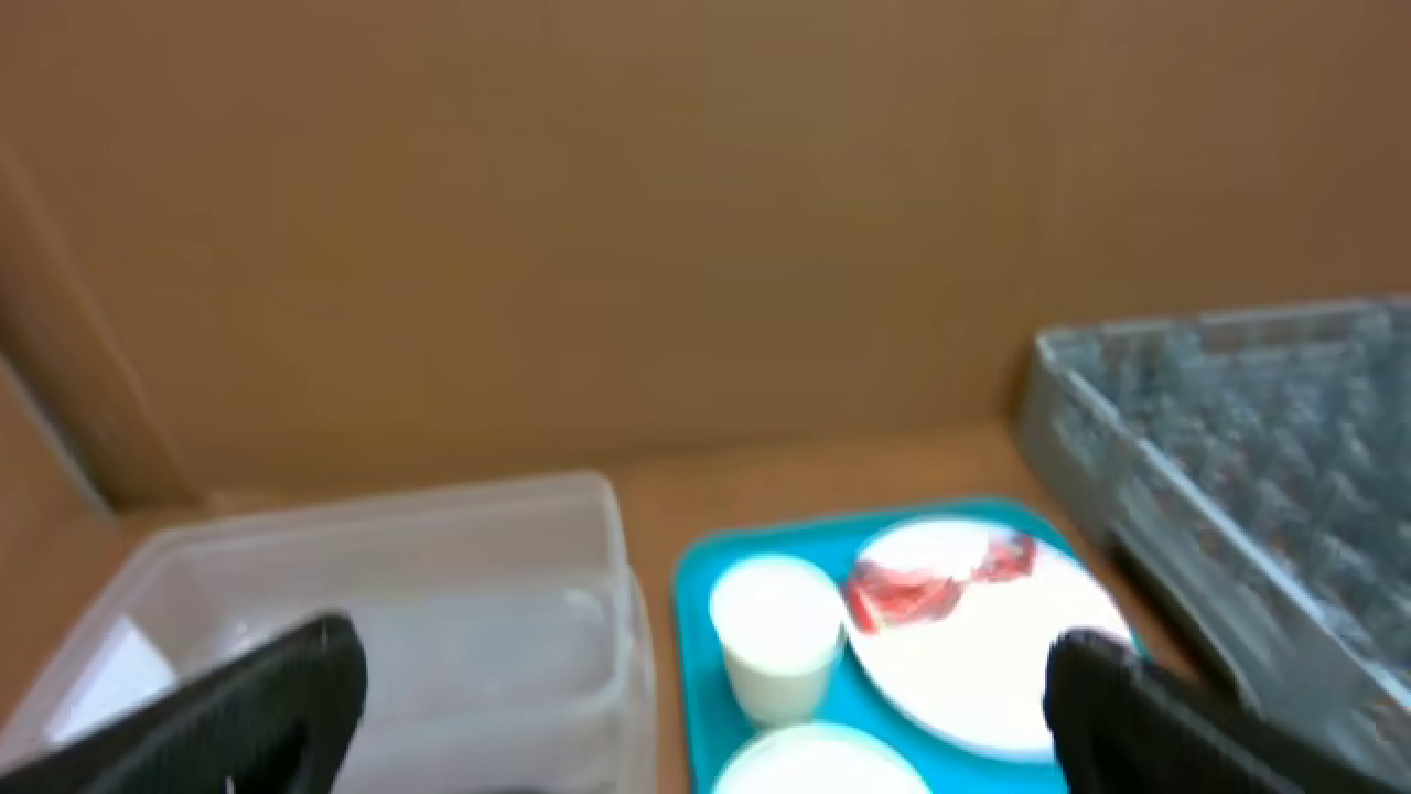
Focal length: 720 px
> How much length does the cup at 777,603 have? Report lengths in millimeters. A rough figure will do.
100
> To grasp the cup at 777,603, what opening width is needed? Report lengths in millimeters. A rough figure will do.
69
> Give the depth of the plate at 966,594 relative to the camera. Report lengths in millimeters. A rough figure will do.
479
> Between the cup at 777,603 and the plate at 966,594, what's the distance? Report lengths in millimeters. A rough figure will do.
144
